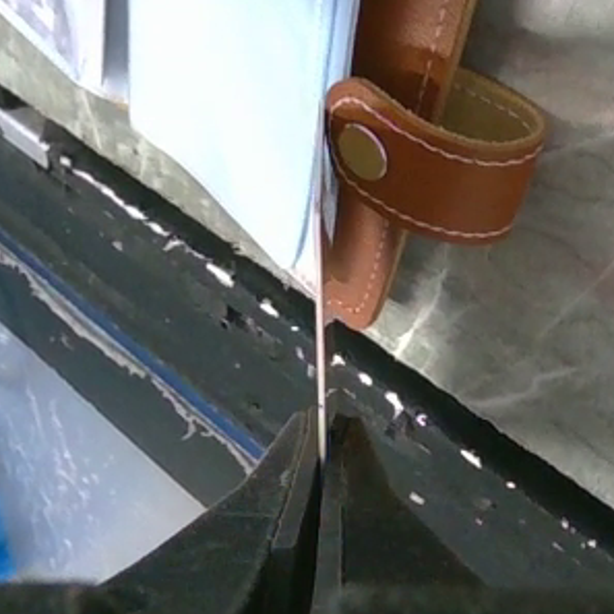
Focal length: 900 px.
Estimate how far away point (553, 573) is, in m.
0.20
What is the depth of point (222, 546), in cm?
8.6
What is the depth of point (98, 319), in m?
0.31
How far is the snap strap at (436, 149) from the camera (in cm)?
13.4
